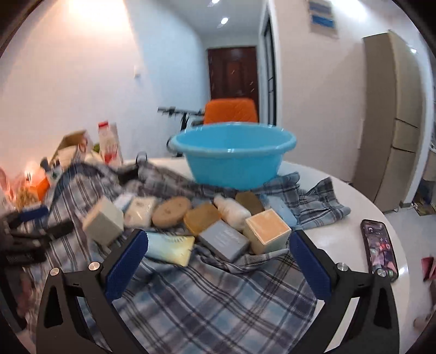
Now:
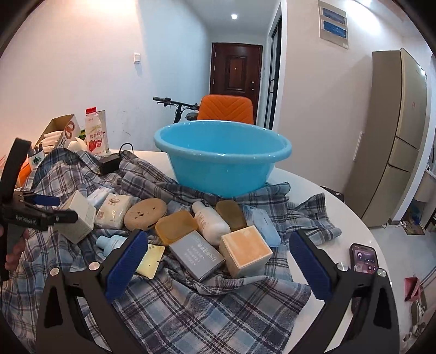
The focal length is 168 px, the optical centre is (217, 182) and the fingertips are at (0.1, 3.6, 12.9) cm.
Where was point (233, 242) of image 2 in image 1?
[255, 224]
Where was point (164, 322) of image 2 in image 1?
[201, 303]
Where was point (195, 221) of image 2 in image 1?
[219, 212]
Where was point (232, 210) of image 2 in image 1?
[251, 199]
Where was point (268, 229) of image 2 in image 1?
[284, 212]
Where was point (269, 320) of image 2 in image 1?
[296, 291]
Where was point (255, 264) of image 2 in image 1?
[277, 239]
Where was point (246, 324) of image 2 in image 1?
[276, 297]
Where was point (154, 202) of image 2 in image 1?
[179, 200]
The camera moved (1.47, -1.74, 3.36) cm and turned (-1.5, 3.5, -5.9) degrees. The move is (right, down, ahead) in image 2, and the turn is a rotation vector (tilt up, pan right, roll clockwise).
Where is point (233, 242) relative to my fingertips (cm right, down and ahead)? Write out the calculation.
Match in image 1: (255, 224)
Lens distortion: too large to triangulate
Depth: about 19.6 cm
Right of the camera: about 2.0 cm
Down from the camera: about 7.5 cm
From the fingertips = (right, down, depth) - fingertips = (2.0, 7.5, 19.6) - (0.1, 3.6, 12.9) = (1.9, 3.9, 6.7) cm
Would closing now pinch that exact spot? no
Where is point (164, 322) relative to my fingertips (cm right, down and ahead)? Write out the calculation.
Match in image 1: (201, 303)
Lens distortion: too large to triangulate
Depth: about 13.4 cm
Right of the camera: about -6.0 cm
Down from the camera: about 16.0 cm
From the fingertips = (right, down, depth) - fingertips = (-6.0, 16.0, 13.4) - (0.1, 3.6, 12.9) = (-6.1, 12.4, 0.5) cm
Would closing now pinch that exact spot? no
